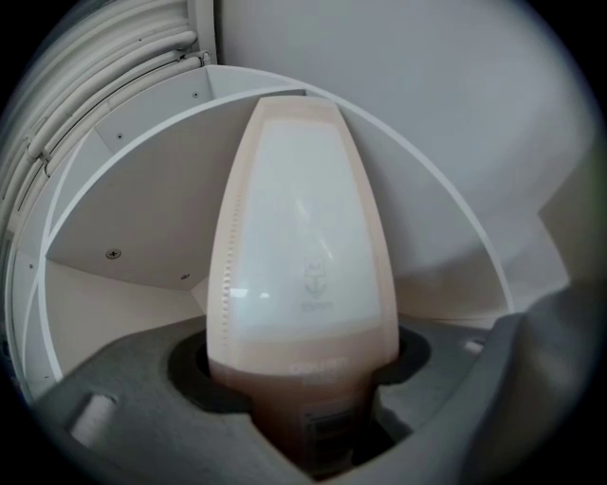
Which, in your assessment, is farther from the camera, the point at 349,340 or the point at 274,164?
the point at 274,164

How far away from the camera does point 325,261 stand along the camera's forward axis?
74 mm

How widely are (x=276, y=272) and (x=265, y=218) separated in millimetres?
31

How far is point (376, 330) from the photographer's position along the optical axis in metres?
0.064

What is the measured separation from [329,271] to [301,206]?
0.041 metres

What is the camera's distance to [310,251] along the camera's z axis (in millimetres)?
75

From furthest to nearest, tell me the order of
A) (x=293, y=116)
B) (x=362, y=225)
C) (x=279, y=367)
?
(x=293, y=116) > (x=362, y=225) > (x=279, y=367)

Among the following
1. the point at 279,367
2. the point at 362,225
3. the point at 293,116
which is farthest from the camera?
the point at 293,116

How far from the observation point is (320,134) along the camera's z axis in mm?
101

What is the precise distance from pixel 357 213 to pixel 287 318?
7.1 cm

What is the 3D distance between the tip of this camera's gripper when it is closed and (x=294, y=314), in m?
0.049

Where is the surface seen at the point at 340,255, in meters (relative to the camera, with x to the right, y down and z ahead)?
(0.021, 0.009, 0.076)

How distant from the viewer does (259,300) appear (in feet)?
0.220

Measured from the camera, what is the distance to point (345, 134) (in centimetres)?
10.2

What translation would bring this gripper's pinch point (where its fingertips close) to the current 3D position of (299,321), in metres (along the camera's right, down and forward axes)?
(-0.010, -0.013, -0.045)

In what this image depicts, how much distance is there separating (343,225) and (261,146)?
86 millimetres

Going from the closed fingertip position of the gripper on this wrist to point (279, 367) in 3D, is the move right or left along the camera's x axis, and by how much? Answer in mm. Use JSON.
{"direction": "left", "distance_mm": 20}

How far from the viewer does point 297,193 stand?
3.37 inches

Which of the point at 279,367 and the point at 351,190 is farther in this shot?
the point at 351,190

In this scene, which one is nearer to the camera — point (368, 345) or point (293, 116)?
point (368, 345)

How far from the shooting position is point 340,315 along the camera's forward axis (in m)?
0.066

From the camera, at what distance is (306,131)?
0.331 feet

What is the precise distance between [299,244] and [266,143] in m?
0.084

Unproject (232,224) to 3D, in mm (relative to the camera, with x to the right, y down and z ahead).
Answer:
(-41, -9, 79)

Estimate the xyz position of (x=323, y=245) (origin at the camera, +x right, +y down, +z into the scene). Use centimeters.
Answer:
(1.1, 0.4, 7.7)
